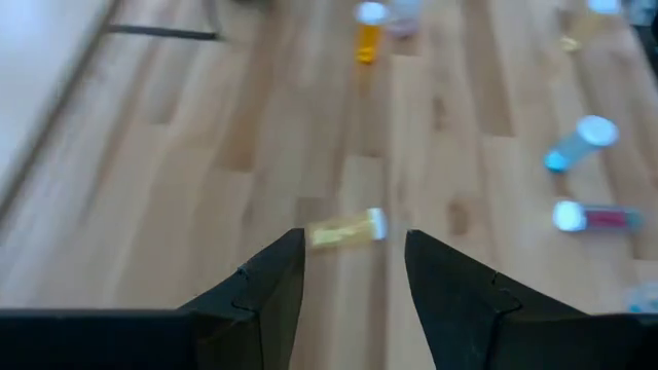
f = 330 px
does the yellowish bottle near (371, 27) fall within 20cm of gripper tips
No.
